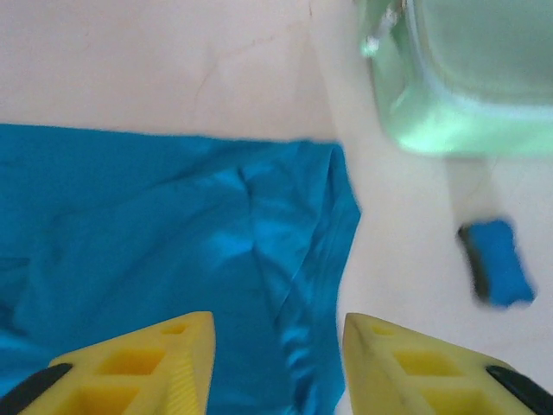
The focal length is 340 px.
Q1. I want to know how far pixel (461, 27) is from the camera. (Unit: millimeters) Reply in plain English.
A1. The camera sees pixel (461, 27) at a depth of 230 mm.

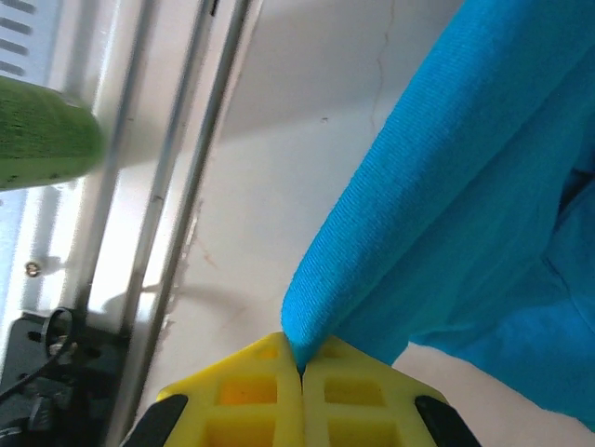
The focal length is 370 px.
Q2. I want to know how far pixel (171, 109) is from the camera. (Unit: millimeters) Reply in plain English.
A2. The camera sees pixel (171, 109) at a depth of 202 mm.

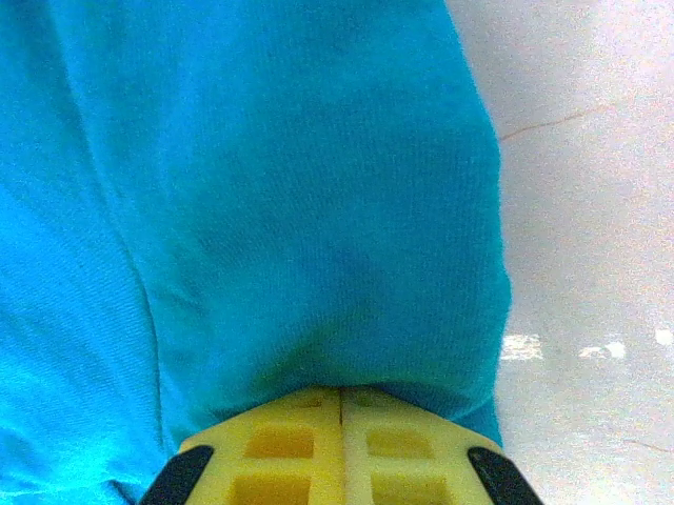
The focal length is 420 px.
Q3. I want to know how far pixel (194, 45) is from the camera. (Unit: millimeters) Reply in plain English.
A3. The camera sees pixel (194, 45) at a depth of 66 mm.

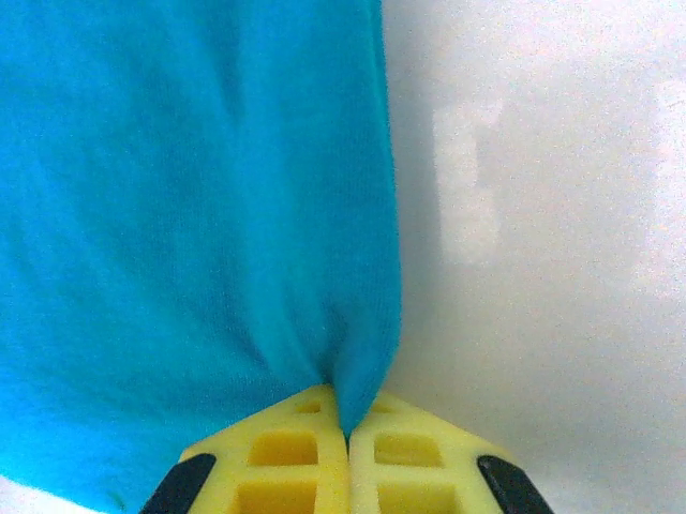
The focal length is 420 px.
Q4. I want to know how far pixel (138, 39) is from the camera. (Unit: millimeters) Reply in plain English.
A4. The camera sees pixel (138, 39) at a depth of 88 mm.

